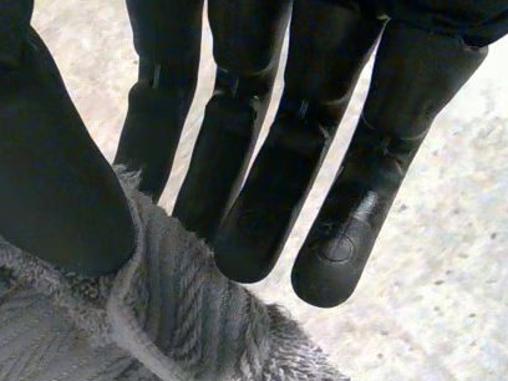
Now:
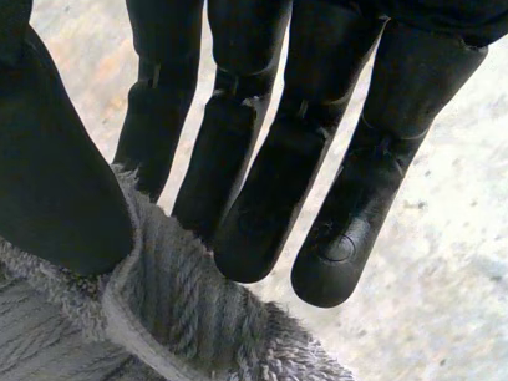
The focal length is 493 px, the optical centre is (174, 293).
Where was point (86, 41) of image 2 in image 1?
out of view
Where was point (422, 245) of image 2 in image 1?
[477, 103]
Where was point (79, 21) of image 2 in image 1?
out of view
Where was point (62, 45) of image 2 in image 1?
out of view
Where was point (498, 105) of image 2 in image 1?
out of view
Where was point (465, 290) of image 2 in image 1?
out of view
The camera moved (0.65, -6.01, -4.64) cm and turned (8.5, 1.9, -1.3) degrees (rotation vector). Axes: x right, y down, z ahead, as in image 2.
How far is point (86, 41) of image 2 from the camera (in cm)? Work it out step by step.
Match in image 1: out of view, so can't triangulate
Depth ≈ 79.5 cm
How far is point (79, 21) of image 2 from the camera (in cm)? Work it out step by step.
Match in image 1: out of view, so can't triangulate
Depth ≈ 80.2 cm
